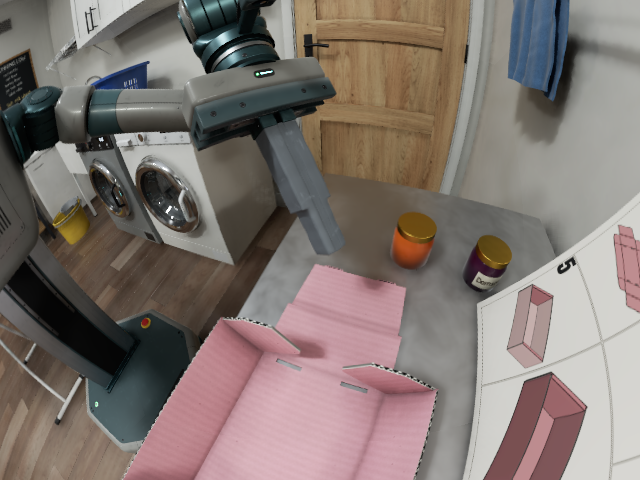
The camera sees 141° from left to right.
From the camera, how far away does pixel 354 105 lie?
1.143m

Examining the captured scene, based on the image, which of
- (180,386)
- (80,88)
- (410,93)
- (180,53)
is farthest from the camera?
(180,53)

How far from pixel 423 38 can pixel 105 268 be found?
2.282m

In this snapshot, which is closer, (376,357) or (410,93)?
(376,357)

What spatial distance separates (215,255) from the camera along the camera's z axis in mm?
1356

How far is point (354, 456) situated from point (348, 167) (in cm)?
138.5

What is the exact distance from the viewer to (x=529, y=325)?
0.189 meters

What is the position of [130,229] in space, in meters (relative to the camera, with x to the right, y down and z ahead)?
(-1.392, -0.077, 1.553)

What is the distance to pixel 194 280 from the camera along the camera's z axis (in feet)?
4.284

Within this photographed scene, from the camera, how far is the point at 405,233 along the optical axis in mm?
298

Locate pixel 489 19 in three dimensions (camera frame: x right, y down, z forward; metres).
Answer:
(0.704, -0.916, 0.629)

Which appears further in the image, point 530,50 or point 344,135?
point 344,135

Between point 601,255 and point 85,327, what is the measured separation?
3.582 feet

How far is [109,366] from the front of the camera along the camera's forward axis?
619 millimetres

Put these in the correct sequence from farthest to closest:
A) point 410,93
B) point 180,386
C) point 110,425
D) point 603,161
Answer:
point 410,93
point 110,425
point 603,161
point 180,386

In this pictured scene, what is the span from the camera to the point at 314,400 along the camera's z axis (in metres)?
0.216

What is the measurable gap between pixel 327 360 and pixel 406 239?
0.547 ft

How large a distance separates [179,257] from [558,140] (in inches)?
69.75

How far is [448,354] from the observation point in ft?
0.795

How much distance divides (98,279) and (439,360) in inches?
77.05

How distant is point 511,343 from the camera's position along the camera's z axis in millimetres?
198

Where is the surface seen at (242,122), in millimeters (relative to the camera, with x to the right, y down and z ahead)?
(-61, -92, 183)

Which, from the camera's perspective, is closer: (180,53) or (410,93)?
(410,93)
